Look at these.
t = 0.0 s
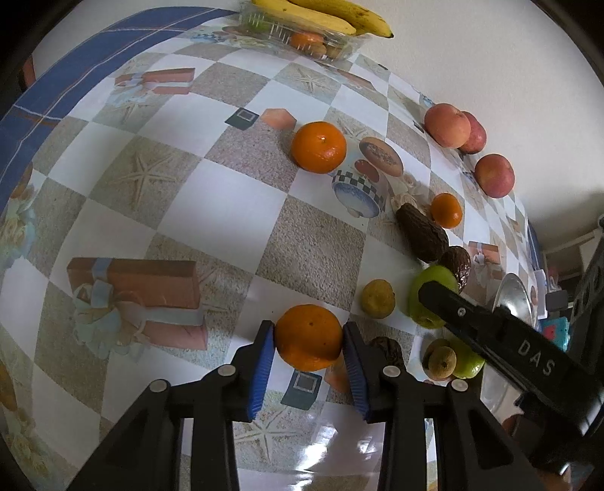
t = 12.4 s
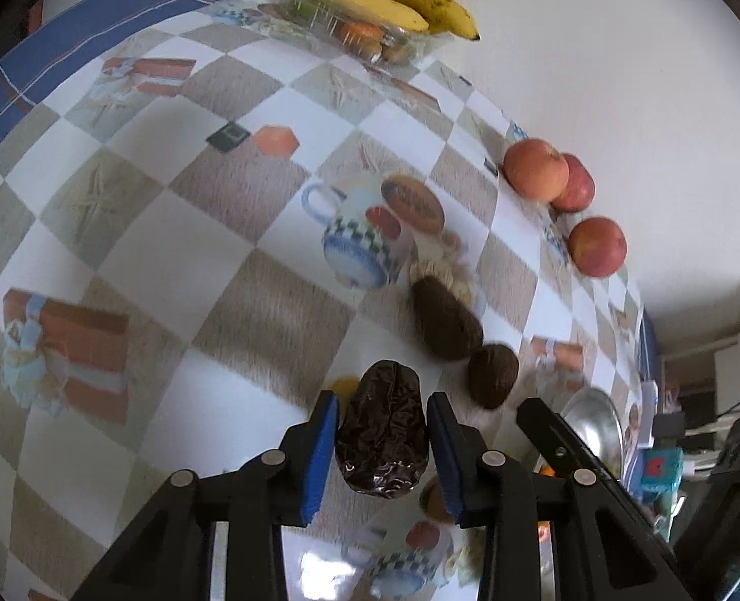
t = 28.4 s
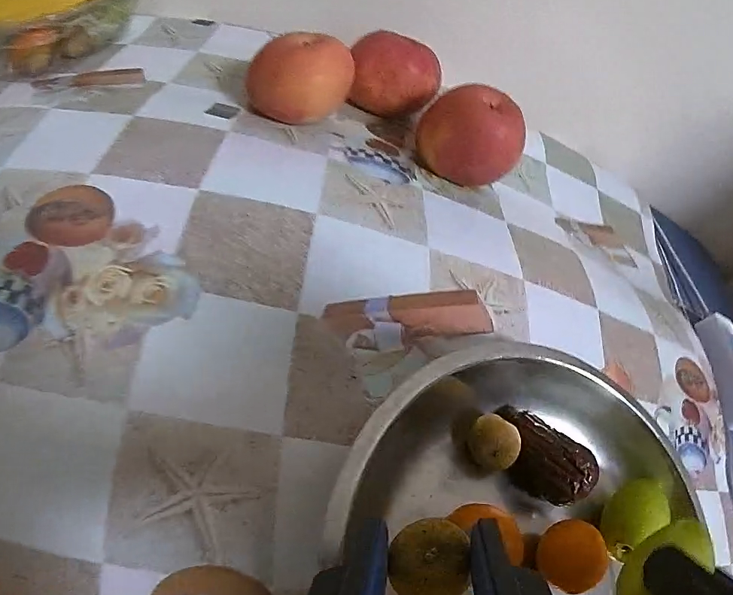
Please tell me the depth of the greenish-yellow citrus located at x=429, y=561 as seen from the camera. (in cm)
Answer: 10.6
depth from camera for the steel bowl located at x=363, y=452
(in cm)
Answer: 15.0
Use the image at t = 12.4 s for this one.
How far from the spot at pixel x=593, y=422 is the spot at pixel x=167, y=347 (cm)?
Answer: 35.6
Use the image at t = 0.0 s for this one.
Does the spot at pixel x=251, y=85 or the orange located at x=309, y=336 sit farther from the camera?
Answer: spot at pixel x=251, y=85
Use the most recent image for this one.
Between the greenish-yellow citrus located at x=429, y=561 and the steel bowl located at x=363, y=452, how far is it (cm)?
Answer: 5.0
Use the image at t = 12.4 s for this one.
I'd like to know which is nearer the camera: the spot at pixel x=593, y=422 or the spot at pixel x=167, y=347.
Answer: spot at pixel x=167, y=347
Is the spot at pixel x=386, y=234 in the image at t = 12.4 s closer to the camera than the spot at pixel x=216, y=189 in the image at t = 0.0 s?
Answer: No.
